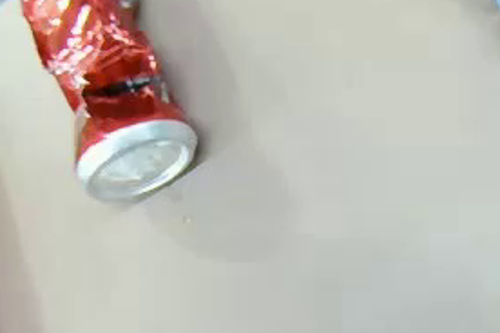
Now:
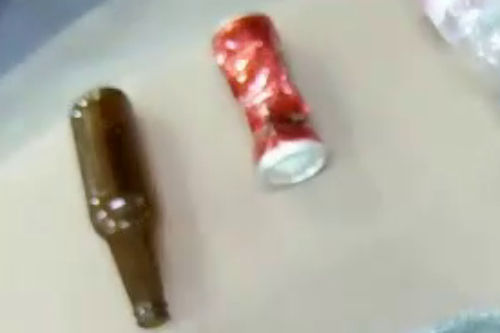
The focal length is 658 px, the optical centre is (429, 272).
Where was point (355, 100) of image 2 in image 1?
[243, 38]
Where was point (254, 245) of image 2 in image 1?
[102, 303]
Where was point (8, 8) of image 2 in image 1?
out of view
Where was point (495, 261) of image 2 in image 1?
out of view
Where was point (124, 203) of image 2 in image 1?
out of view
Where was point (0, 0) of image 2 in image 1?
out of view
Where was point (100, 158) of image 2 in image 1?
out of view
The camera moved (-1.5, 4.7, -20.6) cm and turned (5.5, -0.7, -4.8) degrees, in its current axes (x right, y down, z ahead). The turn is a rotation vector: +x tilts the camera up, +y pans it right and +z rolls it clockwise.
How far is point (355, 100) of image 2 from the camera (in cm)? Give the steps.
Same point in image 1: (243, 38)
Lens distortion: too large to triangulate
Depth by eye ~ 48.4 cm
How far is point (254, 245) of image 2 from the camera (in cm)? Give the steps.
Same point in image 1: (102, 303)
Lens distortion: too large to triangulate
Depth by eye ~ 47.3 cm
